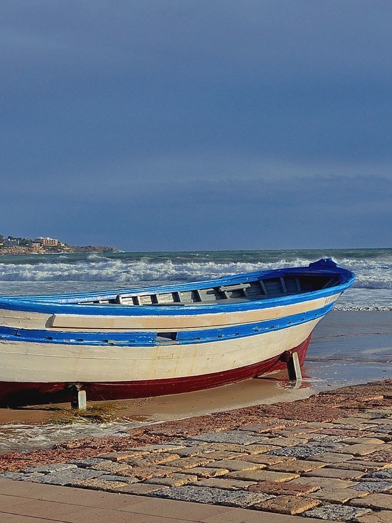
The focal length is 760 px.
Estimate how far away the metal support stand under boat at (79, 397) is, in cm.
839.1
